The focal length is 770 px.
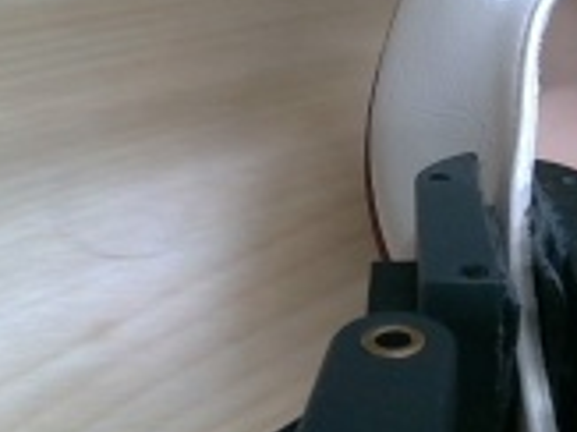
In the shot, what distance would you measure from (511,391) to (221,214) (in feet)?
0.349

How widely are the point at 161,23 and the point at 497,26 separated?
0.103m

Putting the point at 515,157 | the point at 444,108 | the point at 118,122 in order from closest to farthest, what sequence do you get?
the point at 515,157 → the point at 444,108 → the point at 118,122

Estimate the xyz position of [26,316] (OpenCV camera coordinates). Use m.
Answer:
(-0.050, 0.020, 0.162)

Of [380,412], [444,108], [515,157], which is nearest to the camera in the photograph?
[380,412]

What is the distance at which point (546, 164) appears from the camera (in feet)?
0.338

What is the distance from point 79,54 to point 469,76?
10.2 centimetres

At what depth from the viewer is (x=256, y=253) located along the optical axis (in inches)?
7.09

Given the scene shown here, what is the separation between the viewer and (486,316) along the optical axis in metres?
0.078

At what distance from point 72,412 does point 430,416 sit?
0.362ft

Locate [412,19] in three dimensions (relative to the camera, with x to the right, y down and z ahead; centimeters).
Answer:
(2.2, -3.5, 13.5)

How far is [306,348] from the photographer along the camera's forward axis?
17.5 centimetres

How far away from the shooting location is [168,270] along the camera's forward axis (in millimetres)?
173

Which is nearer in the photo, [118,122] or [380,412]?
[380,412]

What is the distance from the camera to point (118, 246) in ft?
0.563

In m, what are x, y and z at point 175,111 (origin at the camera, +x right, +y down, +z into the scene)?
(-0.025, -0.025, 0.186)

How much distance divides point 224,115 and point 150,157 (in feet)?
0.070

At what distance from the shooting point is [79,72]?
183 millimetres

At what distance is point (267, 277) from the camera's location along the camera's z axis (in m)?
0.179

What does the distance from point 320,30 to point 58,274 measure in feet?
0.303

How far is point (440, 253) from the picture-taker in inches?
3.30

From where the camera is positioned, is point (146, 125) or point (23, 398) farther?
point (146, 125)

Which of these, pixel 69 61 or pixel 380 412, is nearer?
pixel 380 412
